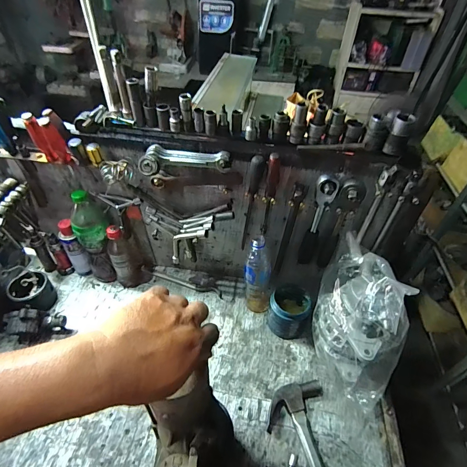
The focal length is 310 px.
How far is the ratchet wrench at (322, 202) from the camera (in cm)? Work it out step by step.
Edges: (330, 175), (307, 263)
Physical size across the view ≈ 19.3 cm
Size in pixels = √((330 − 307)² + (263 − 175)²) = 91 px
Depth = focal length × physical size ÷ size in pixels = 310 × 19.3 ÷ 91 = 65.7 cm
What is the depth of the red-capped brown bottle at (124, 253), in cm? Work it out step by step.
Edges: (111, 225), (133, 287)
Physical size across the view ≈ 16.5 cm
Size in pixels = √((133 − 111)² + (287 − 225)²) = 66 px
Depth = focal length × physical size ÷ size in pixels = 310 × 16.5 ÷ 66 = 77.5 cm
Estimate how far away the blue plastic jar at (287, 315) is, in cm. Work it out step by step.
Edges: (289, 284), (289, 339)
Physical size across the view ≈ 13.0 cm
Size in pixels = 339 − 284 = 55 px
Depth = focal length × physical size ÷ size in pixels = 310 × 13.0 ÷ 55 = 73.3 cm
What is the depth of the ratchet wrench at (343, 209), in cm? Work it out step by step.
Edges: (359, 180), (316, 264)
Physical size across the view ≈ 19.6 cm
Size in pixels = √((359 − 316)² + (264 − 180)²) = 94 px
Depth = focal length × physical size ÷ size in pixels = 310 × 19.6 ÷ 94 = 64.6 cm
